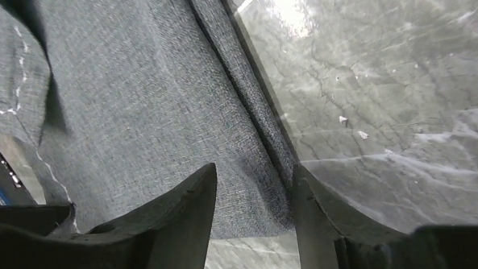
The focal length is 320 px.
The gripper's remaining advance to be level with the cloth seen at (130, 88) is 58 millimeters.
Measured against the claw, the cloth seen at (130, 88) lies left.
